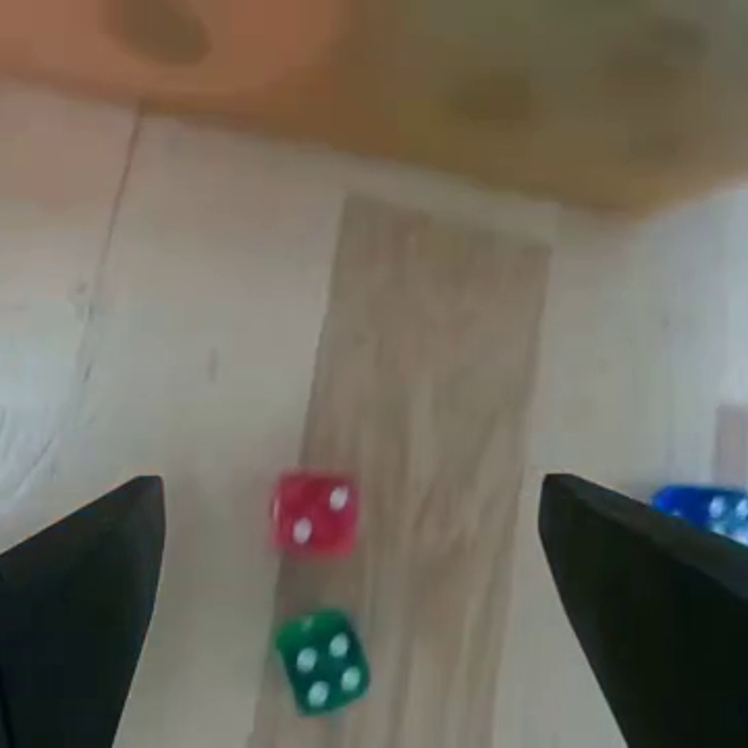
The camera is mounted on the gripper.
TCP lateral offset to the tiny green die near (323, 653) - 0.6 centimetres left
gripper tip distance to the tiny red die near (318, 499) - 0.9 centimetres
